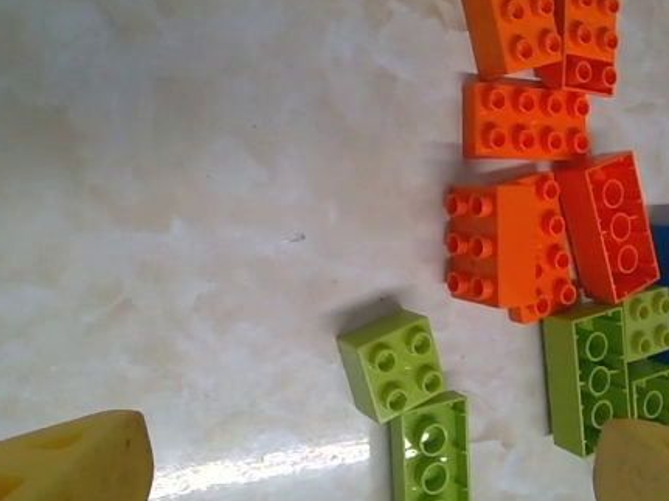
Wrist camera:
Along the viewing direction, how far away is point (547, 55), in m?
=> About 0.248 m from the camera.
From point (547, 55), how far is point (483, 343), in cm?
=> Close to 12.7 cm.
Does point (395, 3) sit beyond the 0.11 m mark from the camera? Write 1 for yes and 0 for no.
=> 1
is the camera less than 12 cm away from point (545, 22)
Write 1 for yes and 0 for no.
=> 0
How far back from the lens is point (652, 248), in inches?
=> 10.9 in, roughly.
